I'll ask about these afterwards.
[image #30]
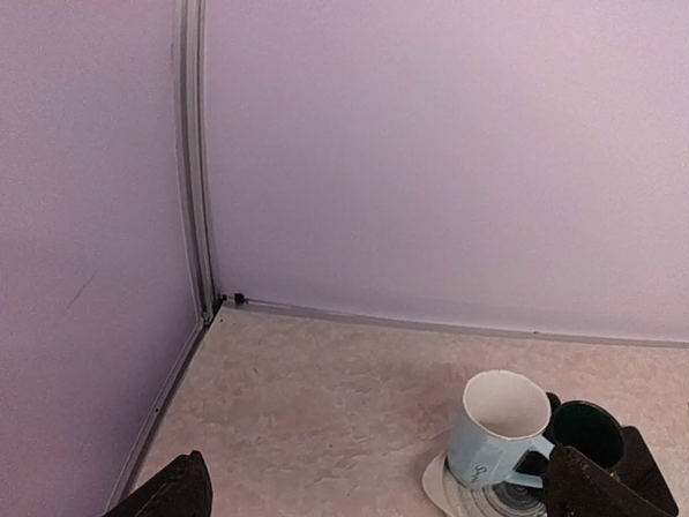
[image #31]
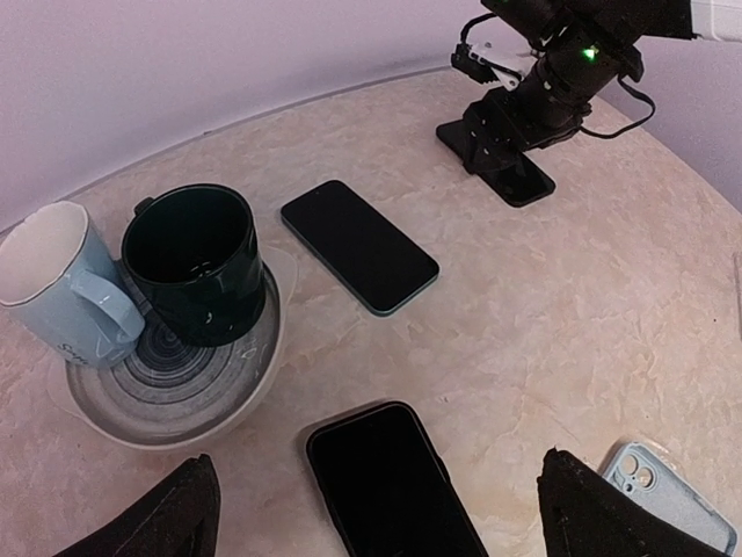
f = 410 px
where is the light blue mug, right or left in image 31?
left

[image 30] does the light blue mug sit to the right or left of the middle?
right

